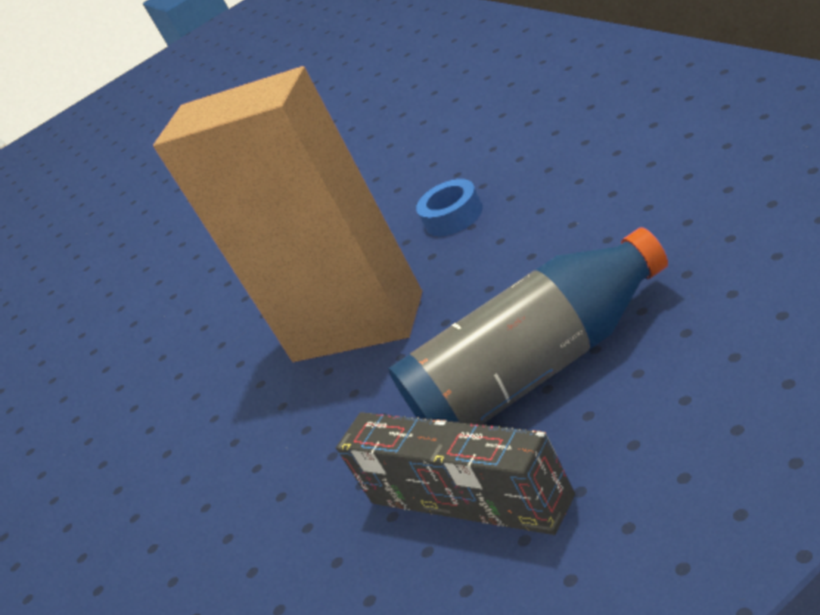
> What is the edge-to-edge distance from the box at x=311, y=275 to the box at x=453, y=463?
approximately 4.9in
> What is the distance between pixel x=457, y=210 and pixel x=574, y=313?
approximately 8.7in
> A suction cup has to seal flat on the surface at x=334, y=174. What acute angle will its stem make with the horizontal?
approximately 0°
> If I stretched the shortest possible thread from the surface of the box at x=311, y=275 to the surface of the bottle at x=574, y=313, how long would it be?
approximately 3.1in
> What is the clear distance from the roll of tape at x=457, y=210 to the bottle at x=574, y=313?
approximately 6.4in
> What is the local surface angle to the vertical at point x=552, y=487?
approximately 0°
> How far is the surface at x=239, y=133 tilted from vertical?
approximately 0°
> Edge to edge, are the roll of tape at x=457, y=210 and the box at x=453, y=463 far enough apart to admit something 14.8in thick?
no
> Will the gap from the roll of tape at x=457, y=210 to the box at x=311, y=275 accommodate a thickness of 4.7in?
no
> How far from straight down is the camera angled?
approximately 57°
